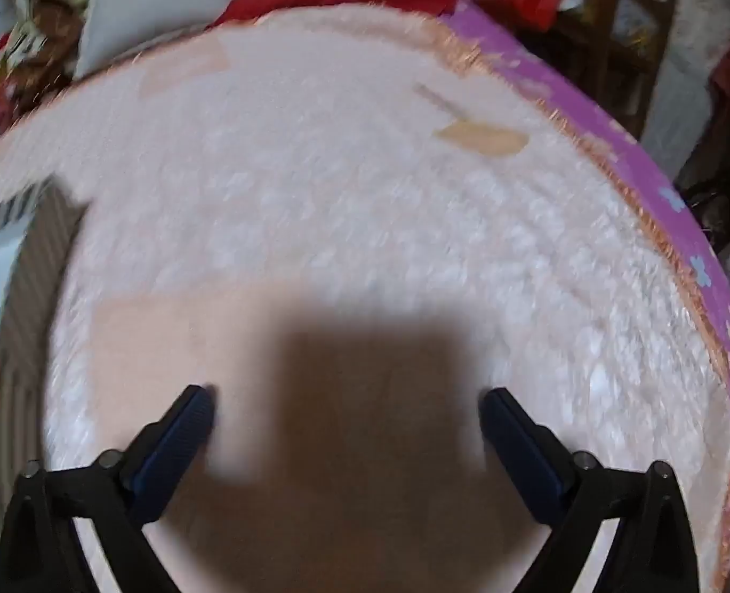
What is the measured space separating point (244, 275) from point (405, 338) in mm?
71

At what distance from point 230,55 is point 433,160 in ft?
0.800

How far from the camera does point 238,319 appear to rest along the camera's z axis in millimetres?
121

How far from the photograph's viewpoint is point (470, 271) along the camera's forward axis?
0.135m

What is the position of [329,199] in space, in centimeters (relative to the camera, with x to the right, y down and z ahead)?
(-1.7, -4.7, 15.1)

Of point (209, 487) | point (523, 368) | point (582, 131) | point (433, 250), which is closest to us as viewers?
point (209, 487)

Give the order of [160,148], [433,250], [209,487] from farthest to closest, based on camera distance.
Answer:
[160,148], [433,250], [209,487]

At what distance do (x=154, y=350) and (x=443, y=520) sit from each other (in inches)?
5.04

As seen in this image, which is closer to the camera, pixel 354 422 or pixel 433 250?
pixel 354 422

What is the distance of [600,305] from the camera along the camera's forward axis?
0.130m

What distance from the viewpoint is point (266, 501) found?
91mm

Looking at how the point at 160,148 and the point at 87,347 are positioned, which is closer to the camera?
the point at 87,347

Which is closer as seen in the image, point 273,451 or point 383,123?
point 273,451

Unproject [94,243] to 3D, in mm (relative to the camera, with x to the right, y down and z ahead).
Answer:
(-153, -30, 136)

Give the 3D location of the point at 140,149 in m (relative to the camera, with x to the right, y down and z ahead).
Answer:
(-0.158, -0.106, 0.175)

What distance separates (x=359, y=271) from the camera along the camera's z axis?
0.133 m

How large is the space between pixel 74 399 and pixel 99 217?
11.1 centimetres

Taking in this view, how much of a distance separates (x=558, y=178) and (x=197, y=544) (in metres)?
0.257

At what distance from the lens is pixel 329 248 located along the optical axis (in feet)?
0.452

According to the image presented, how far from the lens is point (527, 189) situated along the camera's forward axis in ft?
0.531

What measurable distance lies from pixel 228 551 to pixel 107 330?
0.107 m

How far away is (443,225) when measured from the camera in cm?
14.6

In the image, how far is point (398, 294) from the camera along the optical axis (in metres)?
0.129
